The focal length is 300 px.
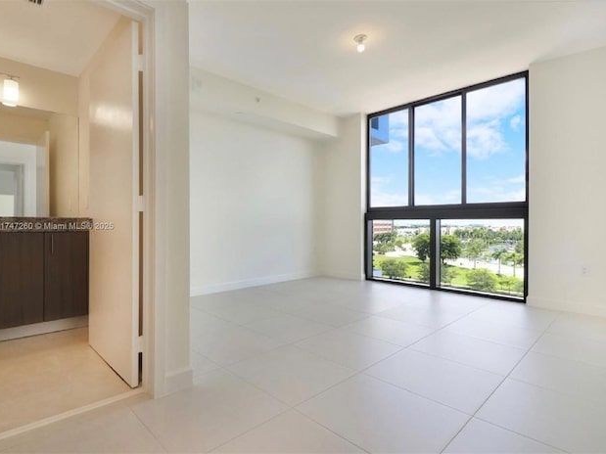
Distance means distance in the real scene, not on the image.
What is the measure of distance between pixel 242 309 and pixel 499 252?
3.42 metres

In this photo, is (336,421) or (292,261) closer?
(336,421)

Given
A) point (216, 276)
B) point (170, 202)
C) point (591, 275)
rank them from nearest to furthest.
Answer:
point (170, 202) → point (591, 275) → point (216, 276)

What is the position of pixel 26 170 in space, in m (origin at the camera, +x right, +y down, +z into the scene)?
(-2.76, -0.56, 3.03)

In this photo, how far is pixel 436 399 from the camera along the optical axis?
169 cm

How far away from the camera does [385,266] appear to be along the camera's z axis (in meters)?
5.28

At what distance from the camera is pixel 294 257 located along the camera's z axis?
18.1 ft

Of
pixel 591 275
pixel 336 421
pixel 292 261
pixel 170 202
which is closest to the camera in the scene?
pixel 336 421

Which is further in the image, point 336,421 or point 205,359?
point 205,359

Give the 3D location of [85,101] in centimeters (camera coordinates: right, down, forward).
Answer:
(-219, -127, 306)

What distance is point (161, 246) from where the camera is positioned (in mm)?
1737

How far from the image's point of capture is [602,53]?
10.6ft

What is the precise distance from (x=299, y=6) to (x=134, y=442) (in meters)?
3.20

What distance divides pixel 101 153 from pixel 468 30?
345cm

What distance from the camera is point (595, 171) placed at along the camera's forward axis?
10.8 ft

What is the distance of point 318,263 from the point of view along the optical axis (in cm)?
595

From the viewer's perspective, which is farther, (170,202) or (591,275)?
(591,275)

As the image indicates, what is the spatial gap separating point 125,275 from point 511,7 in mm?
3701

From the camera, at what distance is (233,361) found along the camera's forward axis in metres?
2.16

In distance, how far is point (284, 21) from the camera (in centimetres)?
280

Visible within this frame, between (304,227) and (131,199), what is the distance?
4018 mm

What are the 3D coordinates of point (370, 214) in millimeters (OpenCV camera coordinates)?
(1197, -217, 5396)

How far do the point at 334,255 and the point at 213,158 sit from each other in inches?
110
